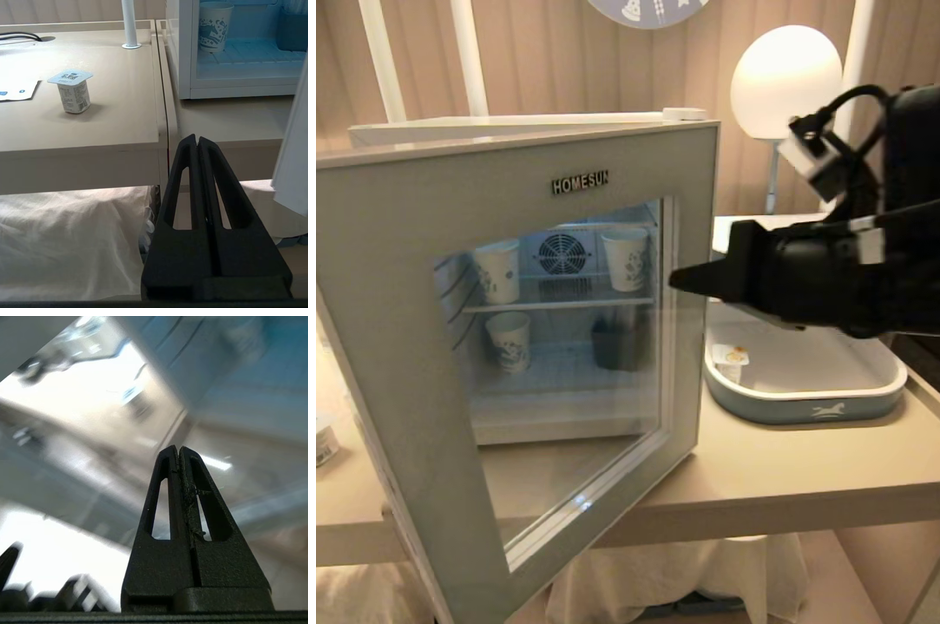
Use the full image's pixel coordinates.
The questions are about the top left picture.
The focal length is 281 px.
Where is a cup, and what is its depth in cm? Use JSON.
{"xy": [71, 90], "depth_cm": 48.8}
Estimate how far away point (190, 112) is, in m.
0.52
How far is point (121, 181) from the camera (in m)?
0.50
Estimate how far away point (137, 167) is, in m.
0.48
